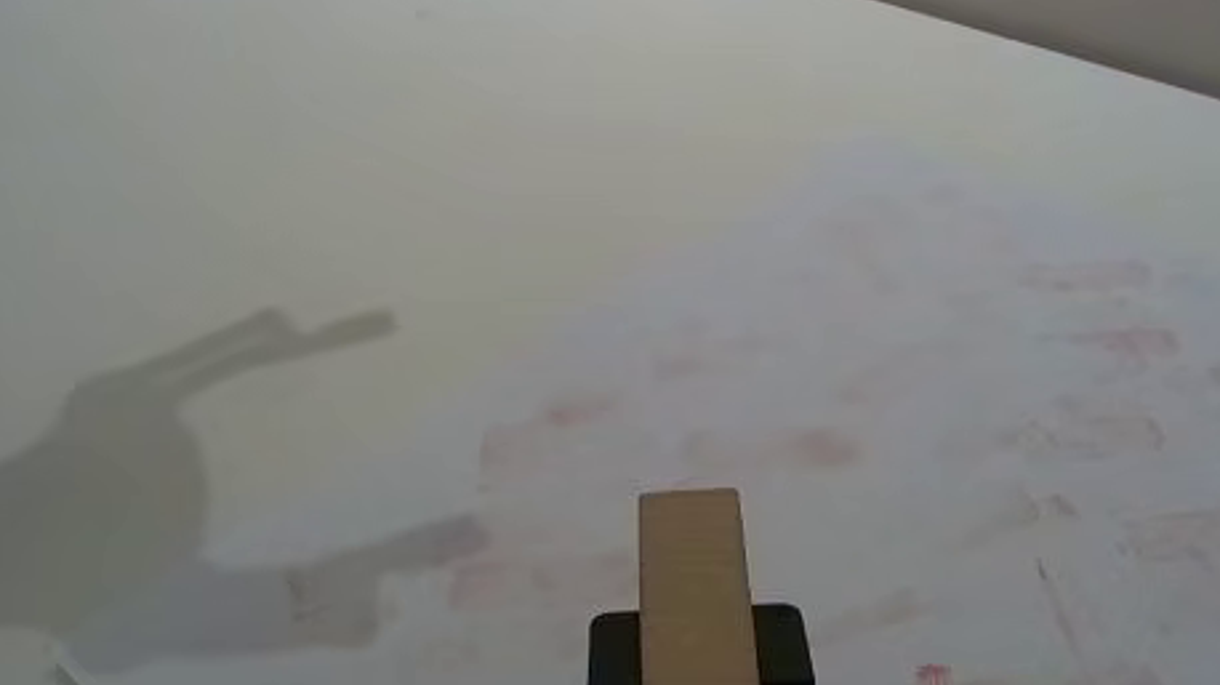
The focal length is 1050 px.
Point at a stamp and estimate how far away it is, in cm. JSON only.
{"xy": [699, 630], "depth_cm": 16.7}
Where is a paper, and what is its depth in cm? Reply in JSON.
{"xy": [1018, 425], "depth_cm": 26.8}
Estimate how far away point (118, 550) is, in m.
0.235
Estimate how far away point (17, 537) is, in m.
0.237
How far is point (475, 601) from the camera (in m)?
0.227
